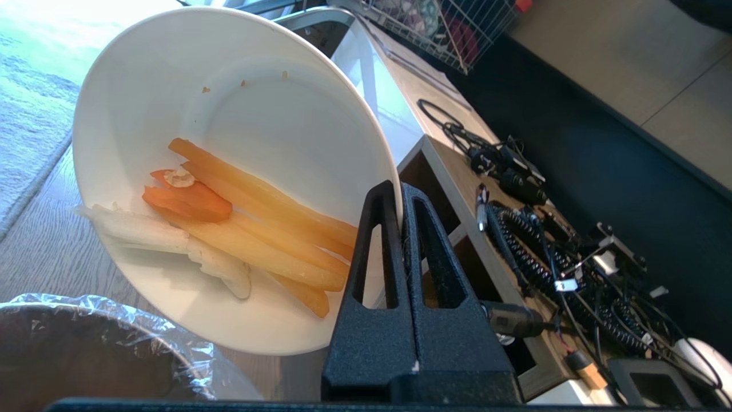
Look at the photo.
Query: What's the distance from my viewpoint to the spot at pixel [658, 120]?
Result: 67.6 centimeters or so.
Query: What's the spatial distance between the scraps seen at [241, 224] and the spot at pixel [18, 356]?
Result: Somewhere around 17.9 centimeters.
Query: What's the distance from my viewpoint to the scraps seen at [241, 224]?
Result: About 15.1 centimeters.
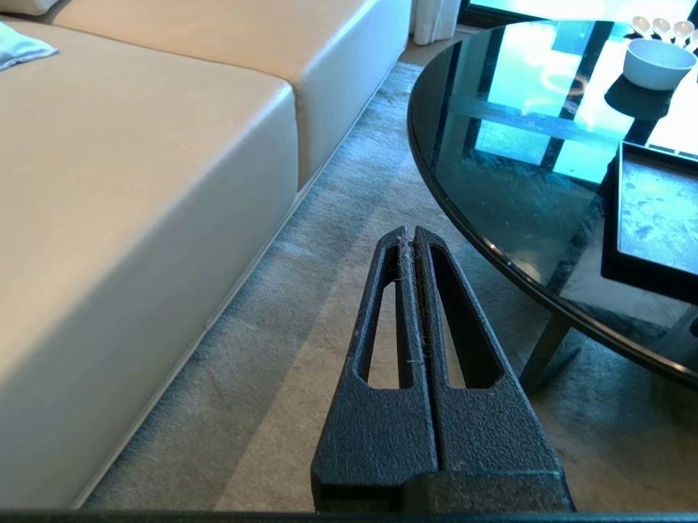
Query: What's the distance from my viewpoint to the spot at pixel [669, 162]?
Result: 64.9 centimeters or so.
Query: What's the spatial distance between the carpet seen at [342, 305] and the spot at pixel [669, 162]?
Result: Somewhere around 65.7 centimeters.
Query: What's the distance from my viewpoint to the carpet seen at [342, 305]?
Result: About 104.8 centimeters.
